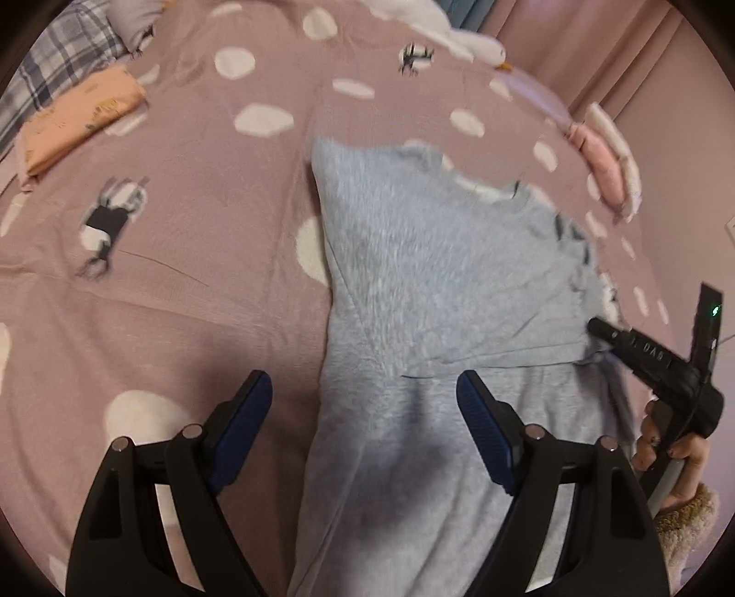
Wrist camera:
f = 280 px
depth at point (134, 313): 12.4 centimeters
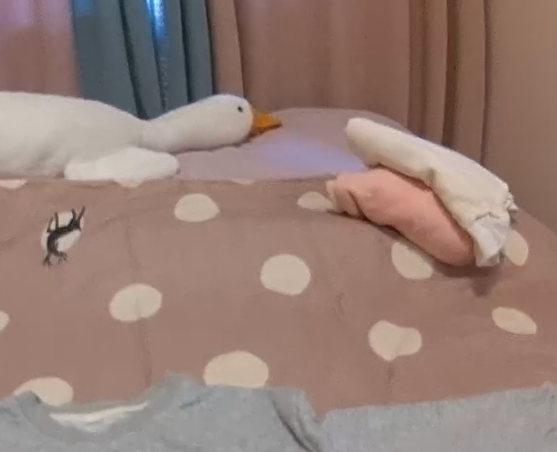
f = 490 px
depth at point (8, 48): 113.3 centimeters
